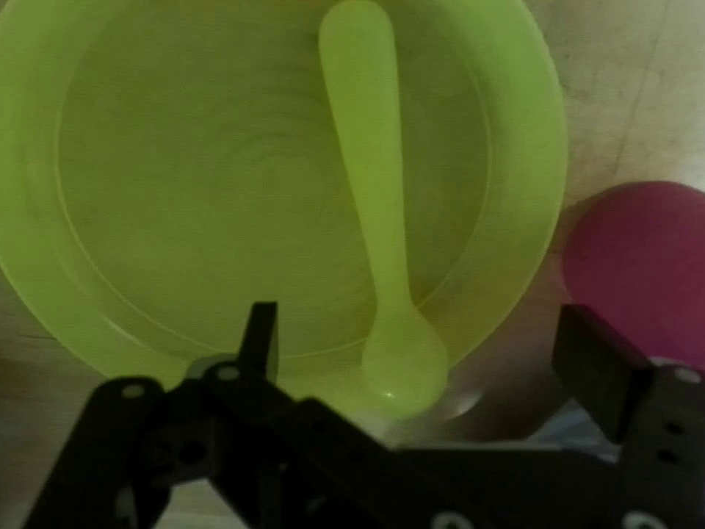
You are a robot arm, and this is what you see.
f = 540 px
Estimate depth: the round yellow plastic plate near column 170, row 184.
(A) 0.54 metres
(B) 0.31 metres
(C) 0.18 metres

C

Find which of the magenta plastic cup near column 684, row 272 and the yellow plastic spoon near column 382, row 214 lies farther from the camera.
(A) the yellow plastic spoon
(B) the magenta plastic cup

A

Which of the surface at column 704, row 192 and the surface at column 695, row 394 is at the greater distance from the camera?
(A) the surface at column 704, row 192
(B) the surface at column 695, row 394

A

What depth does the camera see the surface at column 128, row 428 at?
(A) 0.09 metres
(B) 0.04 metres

A

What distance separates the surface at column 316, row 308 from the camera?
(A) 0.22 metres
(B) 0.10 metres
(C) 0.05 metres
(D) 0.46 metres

A

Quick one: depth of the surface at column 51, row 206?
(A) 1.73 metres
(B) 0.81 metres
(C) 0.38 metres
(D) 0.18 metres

D

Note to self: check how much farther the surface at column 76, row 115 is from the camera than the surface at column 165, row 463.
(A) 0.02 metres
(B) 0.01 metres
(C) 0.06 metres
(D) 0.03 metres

C

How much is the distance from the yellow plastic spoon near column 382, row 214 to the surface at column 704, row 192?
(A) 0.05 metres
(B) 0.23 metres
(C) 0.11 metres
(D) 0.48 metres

C

